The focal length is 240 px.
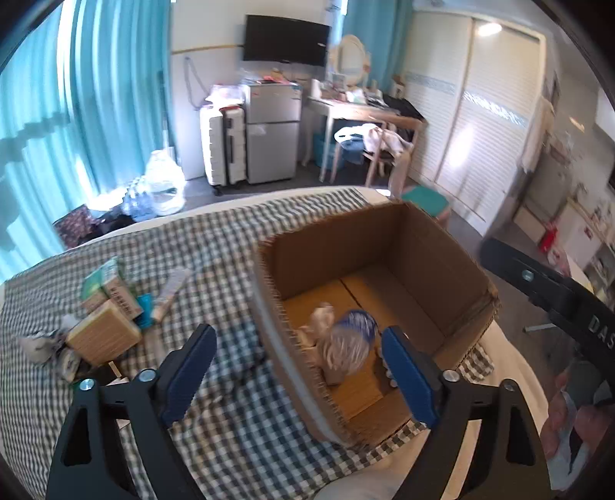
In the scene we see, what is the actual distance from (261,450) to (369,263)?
0.357 meters

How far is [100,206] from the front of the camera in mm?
1398

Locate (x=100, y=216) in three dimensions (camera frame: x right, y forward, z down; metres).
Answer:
(-1.486, 1.299, -0.357)

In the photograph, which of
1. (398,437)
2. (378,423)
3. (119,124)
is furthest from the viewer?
(119,124)

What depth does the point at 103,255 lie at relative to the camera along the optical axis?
37.4 cm

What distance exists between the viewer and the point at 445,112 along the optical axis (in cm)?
156.3

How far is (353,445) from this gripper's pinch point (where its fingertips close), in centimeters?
11.6

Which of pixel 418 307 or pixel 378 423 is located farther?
pixel 418 307

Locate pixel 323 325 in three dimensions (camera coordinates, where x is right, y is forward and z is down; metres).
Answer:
(0.032, 0.291, 0.078)

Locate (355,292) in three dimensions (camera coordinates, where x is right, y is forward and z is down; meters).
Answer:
(0.098, 0.394, 0.050)

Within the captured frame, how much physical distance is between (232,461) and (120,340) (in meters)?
0.223

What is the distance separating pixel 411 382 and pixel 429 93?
2600mm

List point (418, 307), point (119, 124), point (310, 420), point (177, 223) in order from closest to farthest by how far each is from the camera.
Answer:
point (310, 420), point (418, 307), point (177, 223), point (119, 124)

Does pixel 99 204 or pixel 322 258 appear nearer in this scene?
pixel 322 258

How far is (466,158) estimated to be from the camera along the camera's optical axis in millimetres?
1590

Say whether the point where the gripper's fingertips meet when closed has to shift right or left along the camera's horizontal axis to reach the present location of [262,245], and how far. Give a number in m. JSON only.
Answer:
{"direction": "left", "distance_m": 0.038}

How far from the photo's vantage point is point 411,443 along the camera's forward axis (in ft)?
0.760

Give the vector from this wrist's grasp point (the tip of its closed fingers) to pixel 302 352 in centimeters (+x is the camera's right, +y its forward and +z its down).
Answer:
(0.4, 4.9, 3.6)

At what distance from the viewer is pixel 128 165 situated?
5.055 feet

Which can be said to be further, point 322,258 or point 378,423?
point 322,258

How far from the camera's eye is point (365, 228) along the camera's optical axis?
34.0 centimetres

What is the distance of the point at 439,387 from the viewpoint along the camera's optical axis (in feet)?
0.209

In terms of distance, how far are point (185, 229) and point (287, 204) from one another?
0.229m

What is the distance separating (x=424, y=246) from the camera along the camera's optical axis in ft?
1.123

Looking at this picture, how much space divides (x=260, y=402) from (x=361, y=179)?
2004mm

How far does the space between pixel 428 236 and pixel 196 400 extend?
0.411 metres

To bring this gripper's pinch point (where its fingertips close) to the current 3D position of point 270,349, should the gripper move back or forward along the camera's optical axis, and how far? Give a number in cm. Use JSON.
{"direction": "forward", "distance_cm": 13.6}
